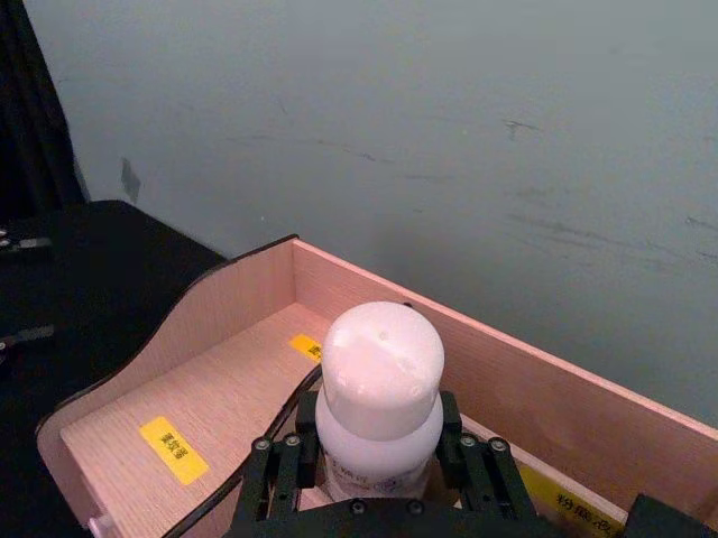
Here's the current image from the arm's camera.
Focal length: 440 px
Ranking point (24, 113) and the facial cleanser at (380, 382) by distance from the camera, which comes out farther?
Point (24, 113).
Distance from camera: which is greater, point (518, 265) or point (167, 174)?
Point (167, 174).
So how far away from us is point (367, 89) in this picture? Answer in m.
0.339 m.
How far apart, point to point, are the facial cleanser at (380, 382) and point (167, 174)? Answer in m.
0.588 m.
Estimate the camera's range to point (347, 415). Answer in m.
0.126 m.
